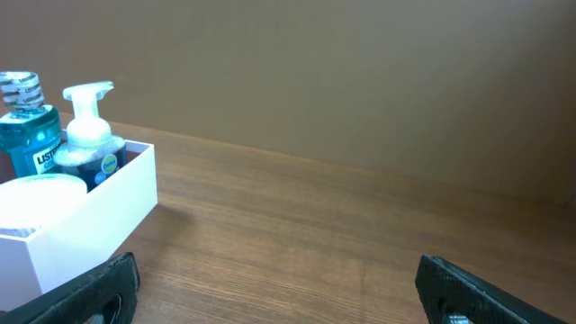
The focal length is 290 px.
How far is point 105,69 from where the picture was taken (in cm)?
61.5

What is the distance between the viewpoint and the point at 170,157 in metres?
0.546

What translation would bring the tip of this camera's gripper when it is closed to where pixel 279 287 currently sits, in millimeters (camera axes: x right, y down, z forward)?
(-6, 103, 222)

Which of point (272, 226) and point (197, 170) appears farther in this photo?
point (197, 170)

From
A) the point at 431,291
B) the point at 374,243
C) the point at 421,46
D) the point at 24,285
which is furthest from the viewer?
the point at 421,46

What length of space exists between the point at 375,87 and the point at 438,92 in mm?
114

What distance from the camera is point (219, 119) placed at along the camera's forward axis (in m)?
0.626

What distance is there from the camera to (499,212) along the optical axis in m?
0.529

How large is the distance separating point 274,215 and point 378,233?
155mm

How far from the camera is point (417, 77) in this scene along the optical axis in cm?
53.1

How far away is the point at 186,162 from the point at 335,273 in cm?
33.6

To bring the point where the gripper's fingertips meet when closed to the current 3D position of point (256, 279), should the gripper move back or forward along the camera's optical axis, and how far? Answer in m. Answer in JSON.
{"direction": "forward", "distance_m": 0.227}

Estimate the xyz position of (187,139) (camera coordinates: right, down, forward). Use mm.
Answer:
(-213, -48, 637)

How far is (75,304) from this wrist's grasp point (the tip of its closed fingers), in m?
0.056

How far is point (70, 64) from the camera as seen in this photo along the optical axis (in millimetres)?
622

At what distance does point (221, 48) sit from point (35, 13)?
391mm

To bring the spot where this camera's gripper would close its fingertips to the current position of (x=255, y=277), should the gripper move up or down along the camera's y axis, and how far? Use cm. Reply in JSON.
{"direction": "down", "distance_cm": 9.5}

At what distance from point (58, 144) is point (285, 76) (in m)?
0.380

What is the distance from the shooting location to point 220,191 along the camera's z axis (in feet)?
1.545

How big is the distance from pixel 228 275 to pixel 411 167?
0.449m

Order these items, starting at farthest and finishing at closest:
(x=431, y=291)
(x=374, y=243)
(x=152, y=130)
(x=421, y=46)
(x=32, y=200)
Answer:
(x=152, y=130)
(x=421, y=46)
(x=374, y=243)
(x=32, y=200)
(x=431, y=291)

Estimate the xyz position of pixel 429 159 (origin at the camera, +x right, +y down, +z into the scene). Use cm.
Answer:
(29.5, -0.3, 59.5)

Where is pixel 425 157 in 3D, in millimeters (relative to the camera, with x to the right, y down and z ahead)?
(286, -8, 594)

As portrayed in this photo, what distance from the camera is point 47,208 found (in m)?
0.261

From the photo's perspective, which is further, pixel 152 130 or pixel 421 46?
pixel 152 130

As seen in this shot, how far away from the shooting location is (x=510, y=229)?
0.488 metres

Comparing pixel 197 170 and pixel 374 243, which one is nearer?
pixel 374 243
